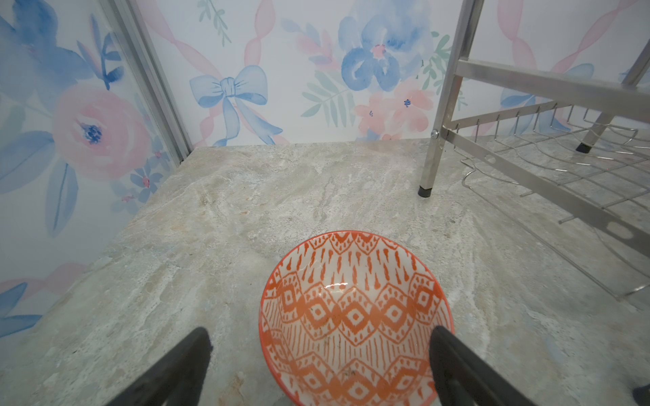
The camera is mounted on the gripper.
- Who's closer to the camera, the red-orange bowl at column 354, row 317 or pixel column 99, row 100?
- the red-orange bowl at column 354, row 317
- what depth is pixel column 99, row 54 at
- 0.323 metres
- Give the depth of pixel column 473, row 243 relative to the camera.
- 0.241 metres
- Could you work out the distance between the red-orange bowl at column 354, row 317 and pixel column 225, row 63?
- 0.419 metres
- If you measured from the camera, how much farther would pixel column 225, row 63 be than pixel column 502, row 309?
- 0.200 metres
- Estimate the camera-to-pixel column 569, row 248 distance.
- 0.230 metres
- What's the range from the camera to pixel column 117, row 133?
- 0.349 metres
